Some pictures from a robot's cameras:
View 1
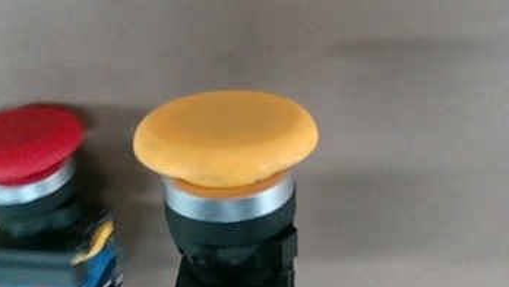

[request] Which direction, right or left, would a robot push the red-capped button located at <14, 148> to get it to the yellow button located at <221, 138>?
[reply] Right
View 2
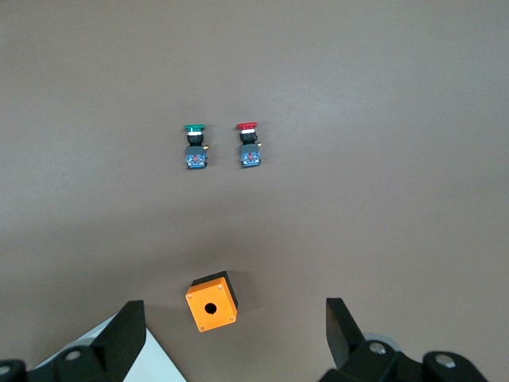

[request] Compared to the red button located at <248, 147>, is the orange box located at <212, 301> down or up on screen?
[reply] Down
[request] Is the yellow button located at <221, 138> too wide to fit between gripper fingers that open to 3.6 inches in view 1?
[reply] No
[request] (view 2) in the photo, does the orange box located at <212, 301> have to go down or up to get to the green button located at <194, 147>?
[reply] Up
